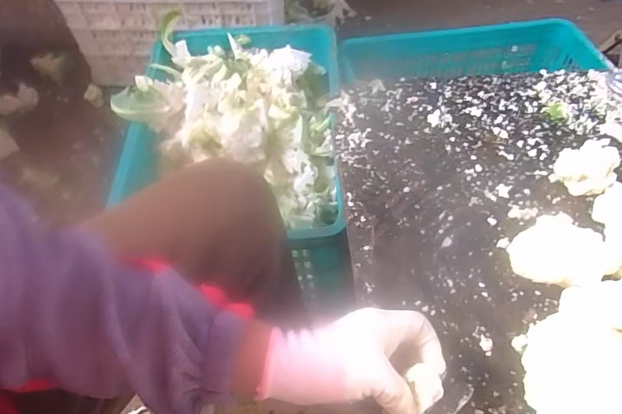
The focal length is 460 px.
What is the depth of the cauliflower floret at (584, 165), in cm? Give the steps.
Opposite edges: (552, 167), (618, 167)
Real span ≈ 8.1 cm
Span in pixels = 618 - 552 = 66 px
Distance = focal length * real span / span in pixels = 460 * 8.1 / 66 = 56.5 cm
